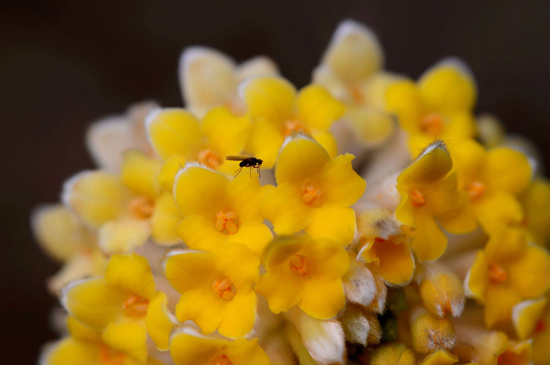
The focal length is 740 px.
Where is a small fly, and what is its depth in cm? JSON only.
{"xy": [246, 163], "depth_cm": 6.9}
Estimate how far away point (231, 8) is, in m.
0.108
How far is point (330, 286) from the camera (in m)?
0.065
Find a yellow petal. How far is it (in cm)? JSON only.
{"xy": [95, 196], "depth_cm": 7.8}
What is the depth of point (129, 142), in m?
0.087
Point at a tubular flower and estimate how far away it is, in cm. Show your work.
Location: (358, 81)
Endpoints: (341, 22), (377, 145)
Span in the image = √((377 - 341)² + (145 - 22)²) = 128 px
Physical span ≈ 1.5 cm
Distance from the camera = focal length · physical span / span in the image = 740 · 1.5 / 128 = 8.7 cm
